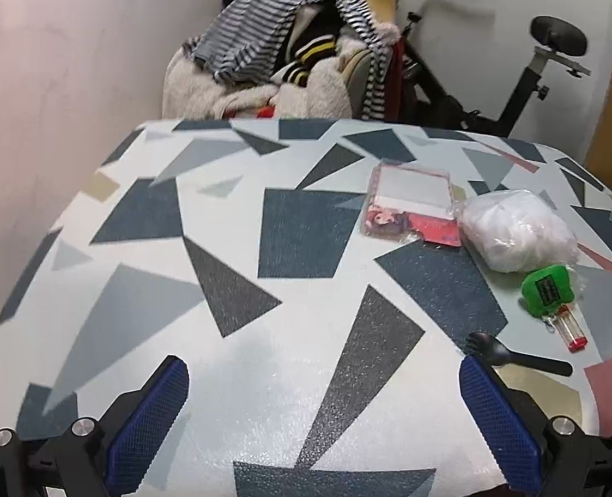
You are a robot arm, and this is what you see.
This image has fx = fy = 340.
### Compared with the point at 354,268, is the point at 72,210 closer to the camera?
no

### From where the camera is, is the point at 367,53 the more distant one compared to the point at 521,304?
yes

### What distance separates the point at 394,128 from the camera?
22.5 inches

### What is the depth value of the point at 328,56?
27.8 inches

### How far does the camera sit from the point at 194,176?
16.2 inches

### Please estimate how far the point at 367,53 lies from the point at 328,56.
3.7 inches

